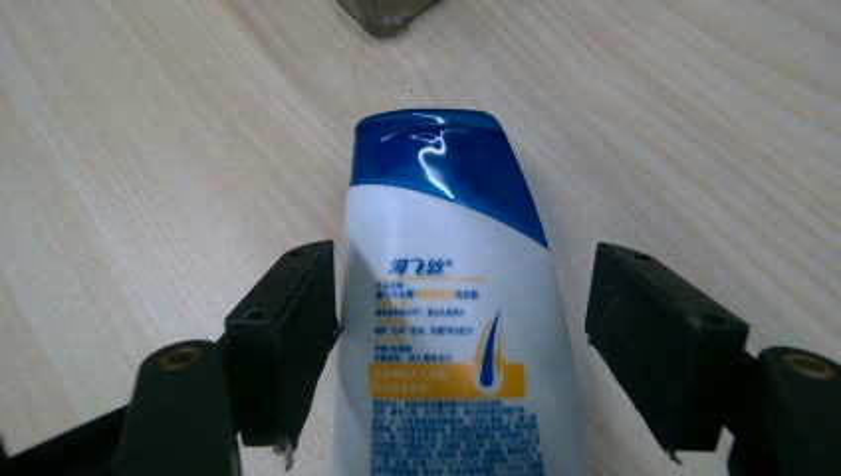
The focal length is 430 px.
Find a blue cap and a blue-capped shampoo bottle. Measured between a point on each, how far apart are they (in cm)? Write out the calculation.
Blue cap: pixel (437, 153), depth ≈ 10.7 cm
Blue-capped shampoo bottle: pixel (457, 399), depth ≈ 9.2 cm
Gap across the image ≈ 5.6 cm
Depth gap = 10.7 - 9.2 = 1.5 cm
Straight-line distance = sqrt(gap across the image^2 + depth gap^2) = sqrt(5.6^2 + 1.5^2) = 5.8 cm
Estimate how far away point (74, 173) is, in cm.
15.1
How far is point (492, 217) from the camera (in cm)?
10.4
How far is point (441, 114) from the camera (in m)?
0.111
